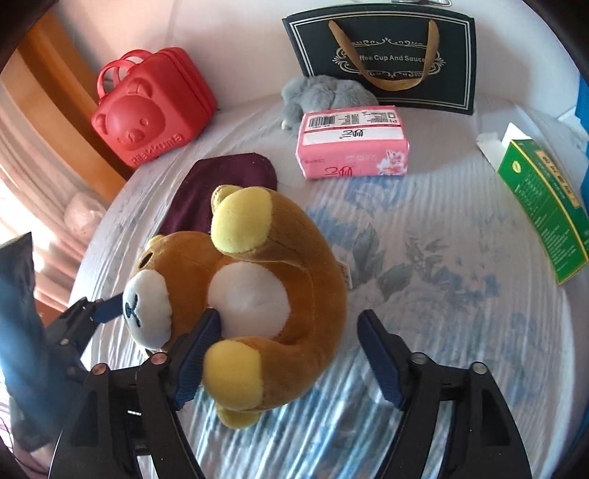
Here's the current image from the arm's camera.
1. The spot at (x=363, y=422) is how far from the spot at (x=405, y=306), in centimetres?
about 9.6 centimetres
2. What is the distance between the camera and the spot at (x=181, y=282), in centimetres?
about 12.2 centimetres
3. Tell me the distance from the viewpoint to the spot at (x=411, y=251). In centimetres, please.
about 17.6 centimetres
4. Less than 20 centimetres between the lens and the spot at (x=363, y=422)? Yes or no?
yes
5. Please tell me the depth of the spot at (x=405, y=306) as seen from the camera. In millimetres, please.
about 157 millimetres
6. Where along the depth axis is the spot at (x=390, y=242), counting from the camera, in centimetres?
about 18.7 centimetres
